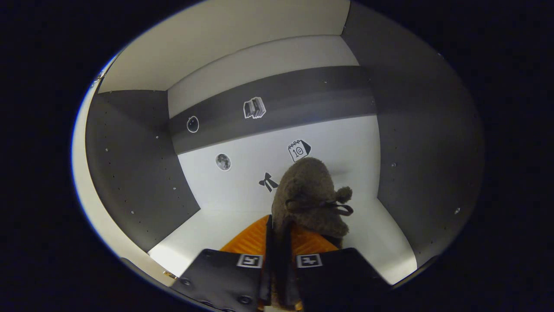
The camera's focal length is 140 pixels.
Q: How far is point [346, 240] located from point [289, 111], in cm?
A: They're about 27.3 centimeters apart.
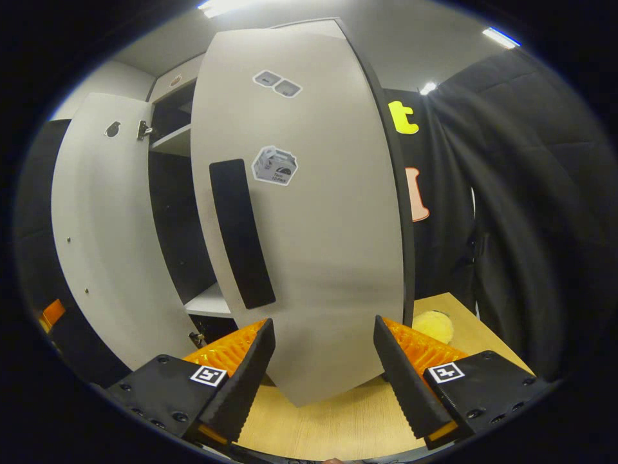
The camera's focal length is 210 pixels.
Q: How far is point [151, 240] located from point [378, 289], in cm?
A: They're about 46.4 centimeters apart.
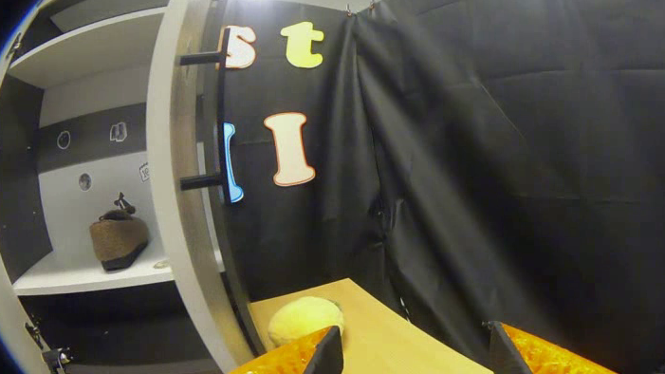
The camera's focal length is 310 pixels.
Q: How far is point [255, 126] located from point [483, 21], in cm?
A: They're about 86.5 centimeters apart.
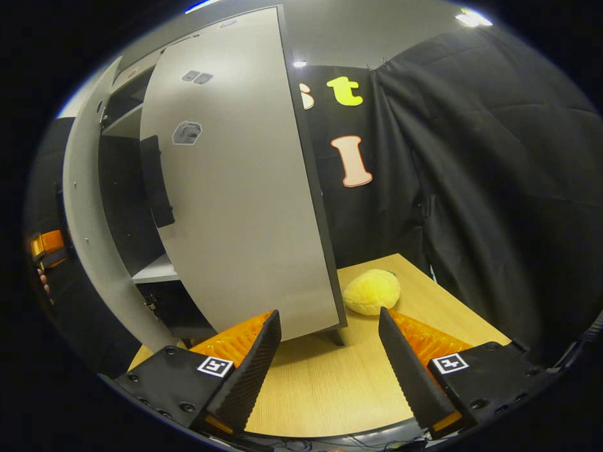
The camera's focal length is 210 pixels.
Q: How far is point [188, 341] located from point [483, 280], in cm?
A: They're about 114.3 centimeters apart.
